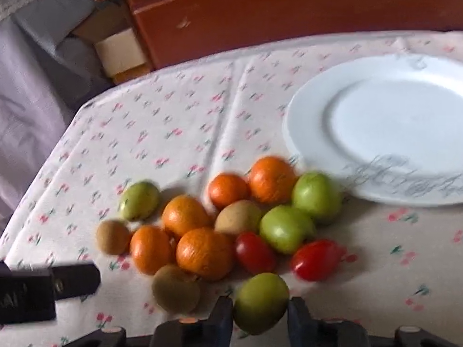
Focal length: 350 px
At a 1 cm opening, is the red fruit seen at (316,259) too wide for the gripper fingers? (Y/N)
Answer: Y
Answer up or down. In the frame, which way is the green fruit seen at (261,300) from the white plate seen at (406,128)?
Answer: down
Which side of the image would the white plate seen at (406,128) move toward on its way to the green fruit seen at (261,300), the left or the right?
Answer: left
